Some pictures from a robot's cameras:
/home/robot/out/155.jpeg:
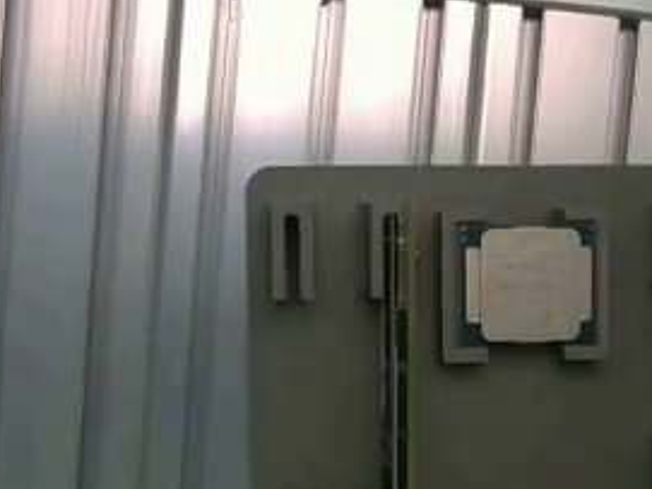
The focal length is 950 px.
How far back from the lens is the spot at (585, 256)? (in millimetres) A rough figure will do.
358 mm
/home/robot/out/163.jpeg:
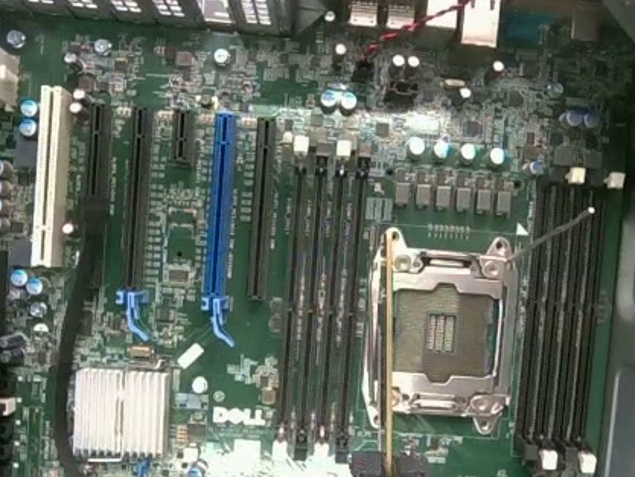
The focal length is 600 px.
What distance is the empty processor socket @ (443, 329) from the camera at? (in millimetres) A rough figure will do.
303 mm
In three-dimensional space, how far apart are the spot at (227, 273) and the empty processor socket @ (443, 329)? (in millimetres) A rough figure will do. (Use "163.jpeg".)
114 mm
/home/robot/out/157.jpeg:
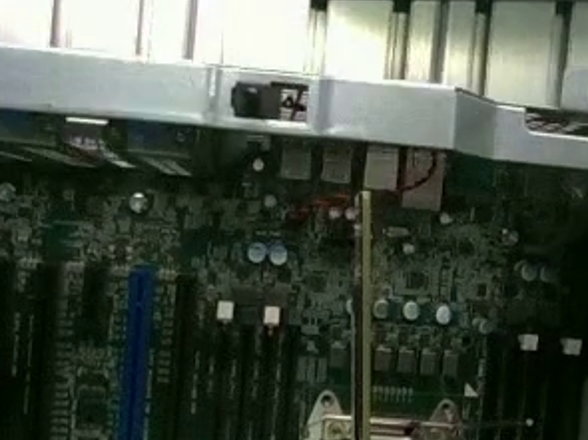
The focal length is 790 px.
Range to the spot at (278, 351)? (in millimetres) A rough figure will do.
356 mm
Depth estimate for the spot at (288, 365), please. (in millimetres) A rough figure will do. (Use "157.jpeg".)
356 mm
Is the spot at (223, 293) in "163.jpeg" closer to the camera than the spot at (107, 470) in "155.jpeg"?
yes
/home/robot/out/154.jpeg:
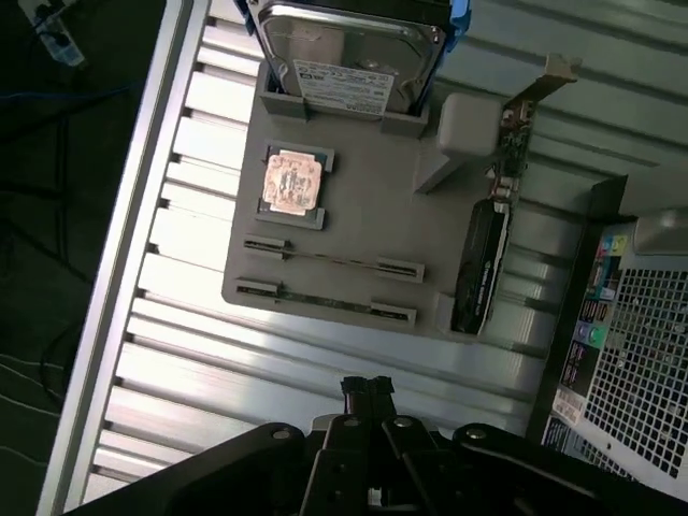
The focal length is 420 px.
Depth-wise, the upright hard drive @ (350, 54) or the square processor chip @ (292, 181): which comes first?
the upright hard drive
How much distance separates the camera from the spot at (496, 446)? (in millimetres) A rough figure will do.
96 mm
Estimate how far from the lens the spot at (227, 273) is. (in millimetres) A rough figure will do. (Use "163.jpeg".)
306 mm
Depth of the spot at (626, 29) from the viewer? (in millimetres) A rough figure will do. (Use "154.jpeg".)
352 mm
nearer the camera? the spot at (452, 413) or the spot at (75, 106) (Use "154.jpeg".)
the spot at (452, 413)
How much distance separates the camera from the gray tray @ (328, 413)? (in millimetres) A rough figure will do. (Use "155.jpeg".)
363 mm
